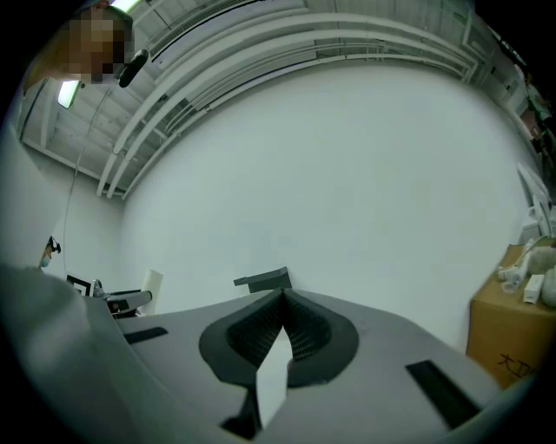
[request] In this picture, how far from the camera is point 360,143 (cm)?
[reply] approximately 49.1 cm
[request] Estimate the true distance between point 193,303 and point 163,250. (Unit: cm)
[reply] approximately 46.4 cm
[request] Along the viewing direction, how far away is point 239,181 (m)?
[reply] approximately 0.636 m
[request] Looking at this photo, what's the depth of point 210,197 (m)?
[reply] approximately 0.679 m
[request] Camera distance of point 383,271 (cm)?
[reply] approximately 36.8 cm
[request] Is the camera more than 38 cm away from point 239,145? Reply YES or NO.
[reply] YES
